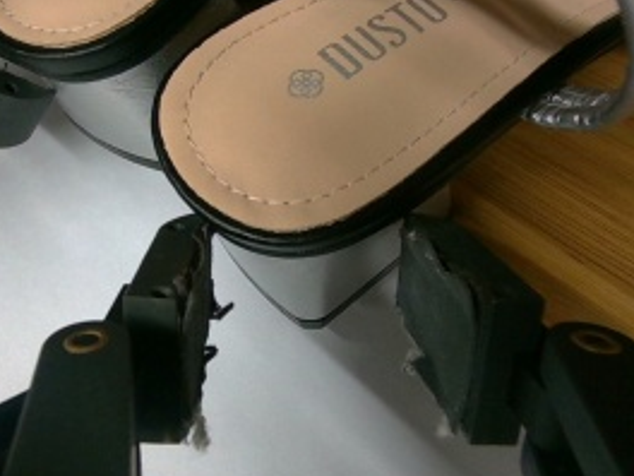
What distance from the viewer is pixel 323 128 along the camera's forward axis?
0.265ft

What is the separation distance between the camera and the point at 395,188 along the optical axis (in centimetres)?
7.8

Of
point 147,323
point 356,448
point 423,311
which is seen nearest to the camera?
point 147,323

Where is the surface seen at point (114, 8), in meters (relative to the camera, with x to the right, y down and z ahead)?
(-0.046, -0.052, 0.112)

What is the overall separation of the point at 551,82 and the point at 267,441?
10.5 cm

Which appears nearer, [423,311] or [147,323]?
[147,323]

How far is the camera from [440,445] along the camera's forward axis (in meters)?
0.132

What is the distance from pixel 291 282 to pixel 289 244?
1.9cm

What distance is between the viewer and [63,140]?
167 mm

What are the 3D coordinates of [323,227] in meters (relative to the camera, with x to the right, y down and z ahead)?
(0.001, -0.002, 0.075)

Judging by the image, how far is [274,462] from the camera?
136mm

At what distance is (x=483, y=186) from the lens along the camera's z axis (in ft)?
0.449

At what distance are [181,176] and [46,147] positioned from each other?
115mm

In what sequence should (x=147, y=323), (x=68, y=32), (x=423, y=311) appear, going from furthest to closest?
(x=68, y=32) > (x=423, y=311) > (x=147, y=323)

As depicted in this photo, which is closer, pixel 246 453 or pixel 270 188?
pixel 270 188

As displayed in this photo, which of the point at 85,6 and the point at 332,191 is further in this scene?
the point at 85,6

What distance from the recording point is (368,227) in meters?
0.076

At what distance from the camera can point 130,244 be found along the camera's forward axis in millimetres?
155

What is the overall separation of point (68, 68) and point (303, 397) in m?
0.100

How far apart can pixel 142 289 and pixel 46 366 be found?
0.051 feet

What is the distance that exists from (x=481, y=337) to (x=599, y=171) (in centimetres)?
8.8

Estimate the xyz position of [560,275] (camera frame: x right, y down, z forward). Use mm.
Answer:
(59, 9, 134)

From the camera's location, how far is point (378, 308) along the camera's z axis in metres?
0.140
